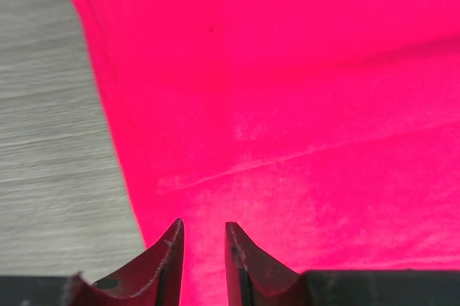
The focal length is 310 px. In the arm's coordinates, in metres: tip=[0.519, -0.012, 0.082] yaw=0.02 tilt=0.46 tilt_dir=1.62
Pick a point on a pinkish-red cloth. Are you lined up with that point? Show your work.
Pinkish-red cloth: pixel (299, 120)
Where the gripper would land: (207, 179)
Gap right in the image ≈ 0.057 m
Gap up in the image ≈ 0.040 m
Image right, in the arm's axes = (cos(yaw), sin(yaw)) = (cos(0.02), sin(0.02)) = (1.000, 0.020)
Image up, in the arm's axes = (-sin(yaw), cos(yaw)) = (-0.020, 1.000)
Move = gap right × image right + gap up × image up = 0.057 × (1.000, 0.020) + 0.040 × (-0.020, 1.000) = (0.056, 0.041) m
Target = tip + move = (0.519, -0.012) + (0.056, 0.041) = (0.575, 0.029) m
Length of the move = √(0.056² + 0.041²) = 0.069 m
Lined up (within 0.02 m)? 0.069 ≥ 0.02, so no
